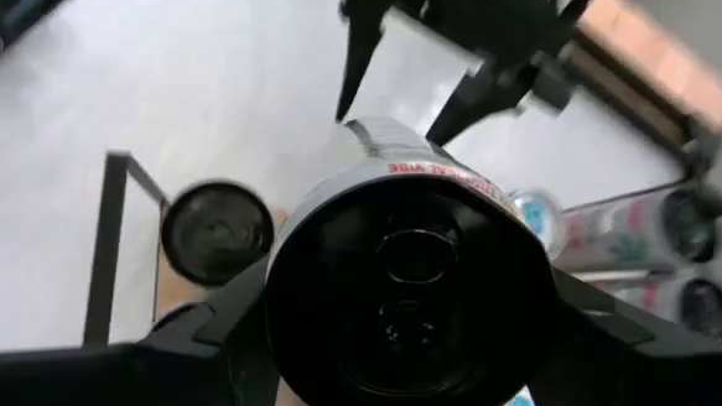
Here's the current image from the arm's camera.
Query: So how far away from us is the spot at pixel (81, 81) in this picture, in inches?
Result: 15.3 in
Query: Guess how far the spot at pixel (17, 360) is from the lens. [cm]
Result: 3.4 cm
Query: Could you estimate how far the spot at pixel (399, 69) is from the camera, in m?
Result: 0.490 m
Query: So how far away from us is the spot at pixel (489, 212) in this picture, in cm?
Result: 7.7 cm
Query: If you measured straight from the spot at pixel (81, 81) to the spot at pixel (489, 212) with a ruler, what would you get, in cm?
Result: 44.8 cm
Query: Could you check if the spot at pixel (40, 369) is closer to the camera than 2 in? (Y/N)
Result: Y
